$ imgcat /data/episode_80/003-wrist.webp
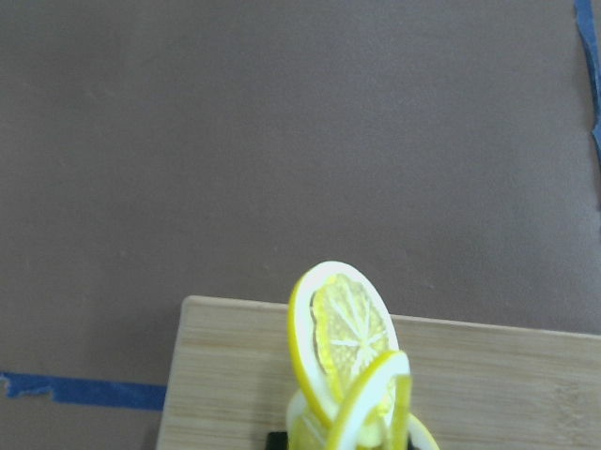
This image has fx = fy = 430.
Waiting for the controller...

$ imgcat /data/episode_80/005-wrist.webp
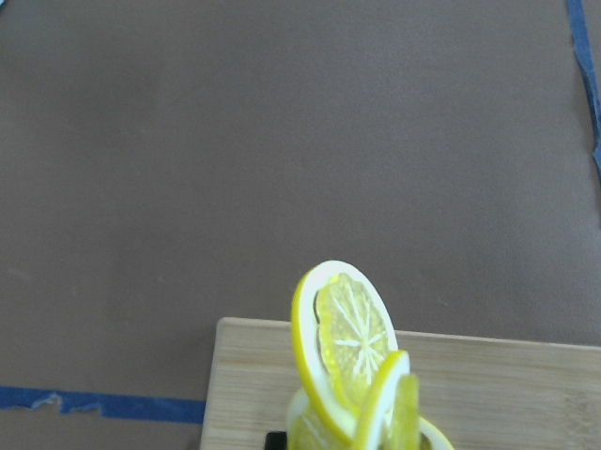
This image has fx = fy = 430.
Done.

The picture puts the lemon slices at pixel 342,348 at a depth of 15.2 cm.
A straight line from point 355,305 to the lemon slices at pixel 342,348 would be 2.3 cm long.
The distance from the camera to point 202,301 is 21.3 cm.
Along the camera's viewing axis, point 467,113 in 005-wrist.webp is 24.6 cm out.
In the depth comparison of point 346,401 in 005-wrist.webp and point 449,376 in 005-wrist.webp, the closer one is point 346,401 in 005-wrist.webp.
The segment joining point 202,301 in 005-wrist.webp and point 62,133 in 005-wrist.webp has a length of 12.7 cm.
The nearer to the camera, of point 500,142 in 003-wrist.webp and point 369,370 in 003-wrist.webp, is point 369,370 in 003-wrist.webp.
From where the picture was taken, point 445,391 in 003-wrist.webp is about 16.7 cm away.
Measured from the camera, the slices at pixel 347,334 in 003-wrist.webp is 15.1 cm away.
